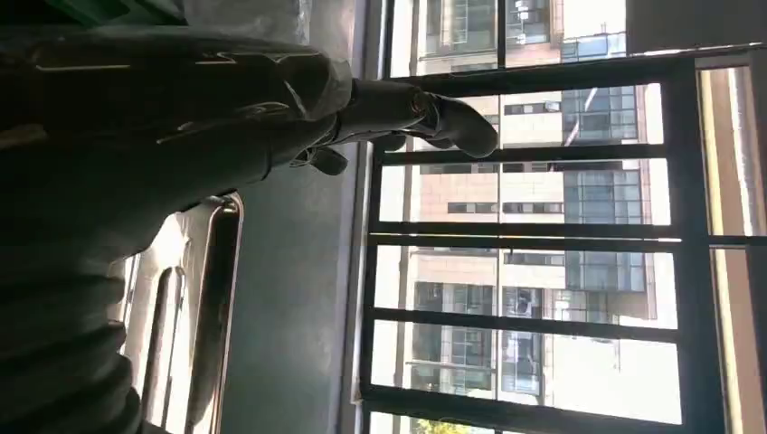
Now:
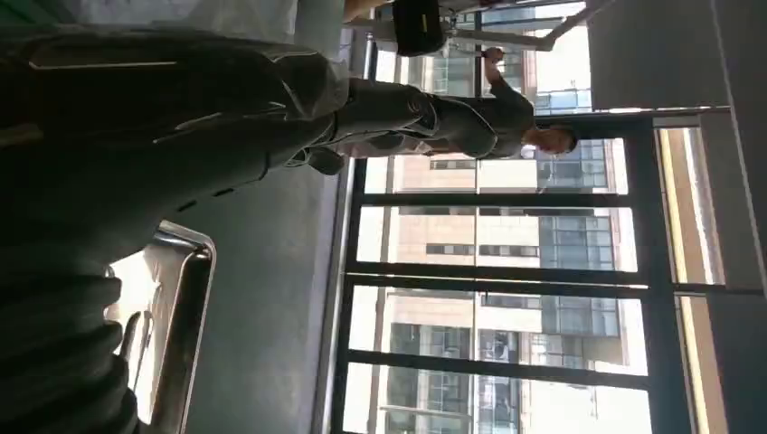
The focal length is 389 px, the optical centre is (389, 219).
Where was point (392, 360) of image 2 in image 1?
[417, 317]
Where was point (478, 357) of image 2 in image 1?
[501, 313]
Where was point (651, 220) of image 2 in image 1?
[687, 171]
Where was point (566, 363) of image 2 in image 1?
[590, 318]
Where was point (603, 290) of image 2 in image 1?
[631, 245]
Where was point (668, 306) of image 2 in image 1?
[704, 260]
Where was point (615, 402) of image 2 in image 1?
[639, 355]
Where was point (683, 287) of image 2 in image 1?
[719, 239]
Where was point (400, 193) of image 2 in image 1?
[420, 152]
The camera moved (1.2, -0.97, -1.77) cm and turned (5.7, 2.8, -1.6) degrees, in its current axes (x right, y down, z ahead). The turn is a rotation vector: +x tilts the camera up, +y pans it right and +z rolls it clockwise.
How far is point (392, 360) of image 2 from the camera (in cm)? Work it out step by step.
Match in image 1: (417, 317)
Lens distortion: small
With the camera's turn undone = (417, 317) rotated by (-5.7, -2.8, 1.6) degrees = (395, 360)
Shift in x = 395 - 392 = 3 px, too small to triangulate
Estimated depth ~ 198.0 cm
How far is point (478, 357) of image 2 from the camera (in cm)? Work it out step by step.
Match in image 1: (501, 313)
Lens distortion: small
With the camera's turn undone = (501, 313) rotated by (-5.7, -2.8, 1.6) degrees = (480, 357)
Shift in x = 480 - 478 = 2 px, too small to triangulate
Estimated depth ~ 188.5 cm
